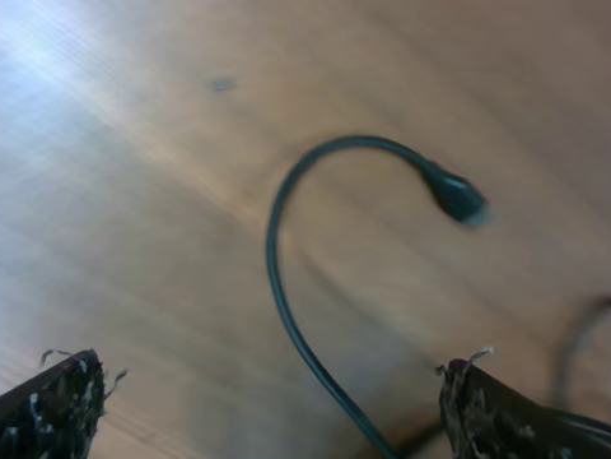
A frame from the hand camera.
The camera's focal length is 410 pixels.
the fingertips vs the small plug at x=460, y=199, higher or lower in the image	lower
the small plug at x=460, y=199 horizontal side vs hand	right
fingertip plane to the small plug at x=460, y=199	17.6 cm
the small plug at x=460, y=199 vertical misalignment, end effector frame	down: 2.6 cm
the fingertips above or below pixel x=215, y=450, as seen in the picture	above
